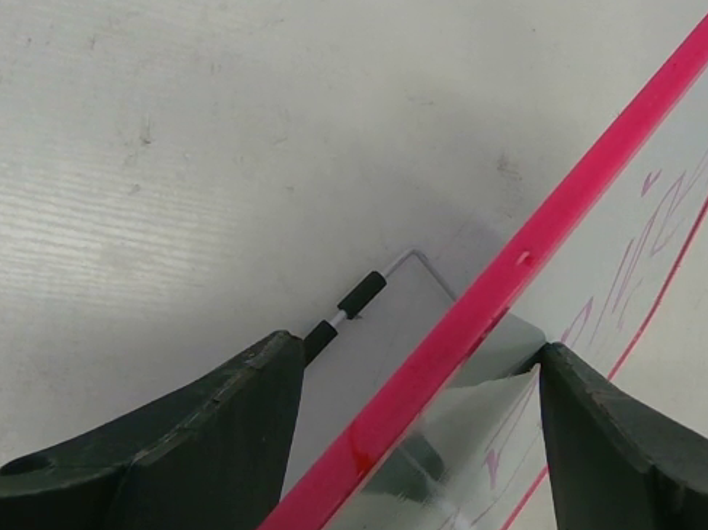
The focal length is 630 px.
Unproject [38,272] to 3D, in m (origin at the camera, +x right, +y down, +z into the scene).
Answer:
(-0.127, 0.003, 0.274)

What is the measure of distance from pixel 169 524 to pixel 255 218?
235 millimetres

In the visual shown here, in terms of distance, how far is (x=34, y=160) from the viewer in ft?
0.91

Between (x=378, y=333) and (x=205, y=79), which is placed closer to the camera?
(x=205, y=79)

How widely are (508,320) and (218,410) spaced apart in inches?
2.05

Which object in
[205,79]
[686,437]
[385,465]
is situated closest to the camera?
[686,437]

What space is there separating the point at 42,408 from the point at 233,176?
127mm

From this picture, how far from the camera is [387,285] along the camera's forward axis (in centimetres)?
33.2

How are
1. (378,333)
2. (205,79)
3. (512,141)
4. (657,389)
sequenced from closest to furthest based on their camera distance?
(205,79) < (378,333) < (512,141) < (657,389)

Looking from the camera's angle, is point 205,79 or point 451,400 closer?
point 451,400

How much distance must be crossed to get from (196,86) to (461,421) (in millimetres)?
228

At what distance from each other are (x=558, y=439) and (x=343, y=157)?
0.777 feet

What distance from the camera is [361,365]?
12.74 inches

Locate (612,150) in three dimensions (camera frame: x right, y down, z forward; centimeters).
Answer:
(4.4, -2.0, 10.3)

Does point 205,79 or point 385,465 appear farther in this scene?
point 205,79

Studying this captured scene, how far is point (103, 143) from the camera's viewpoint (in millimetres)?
286

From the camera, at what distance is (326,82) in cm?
32.5

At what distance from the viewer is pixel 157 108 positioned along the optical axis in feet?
0.97

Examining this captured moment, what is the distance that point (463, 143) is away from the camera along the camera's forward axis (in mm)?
353

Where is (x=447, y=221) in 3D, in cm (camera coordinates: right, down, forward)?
(5.3, -2.4, 34.7)

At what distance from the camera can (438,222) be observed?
34.5 centimetres

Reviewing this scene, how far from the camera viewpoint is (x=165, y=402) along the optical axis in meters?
0.11

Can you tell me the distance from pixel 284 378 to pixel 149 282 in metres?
0.17
